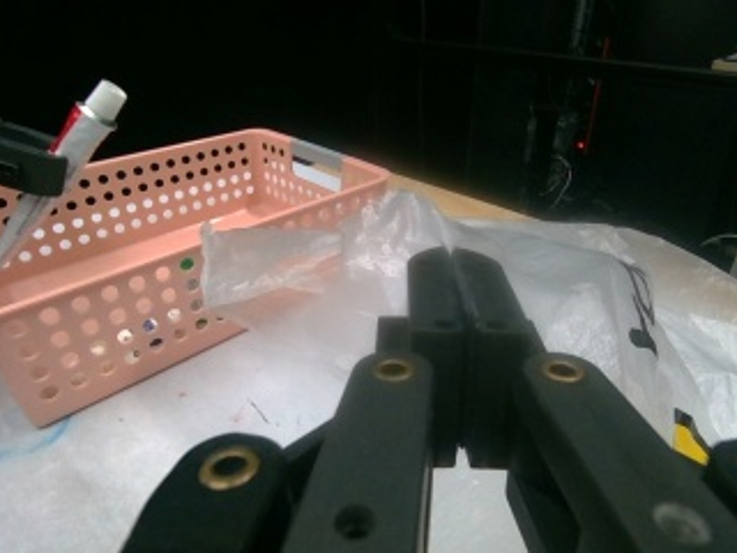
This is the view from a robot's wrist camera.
Input: Please estimate how far the spot at [735, 240] lies from the spot at [477, 418].
a: 271 cm b: 181 cm c: 121 cm d: 81 cm
Output: b
Input: Which one is less deep in the scene, the spot at [477, 418] or the spot at [160, 284]?
a: the spot at [477, 418] b: the spot at [160, 284]
Output: a
Input: How far does the spot at [473, 335] lie from the point of view of this shot?
a: 15 cm b: 30 cm c: 57 cm d: 8 cm
Output: d
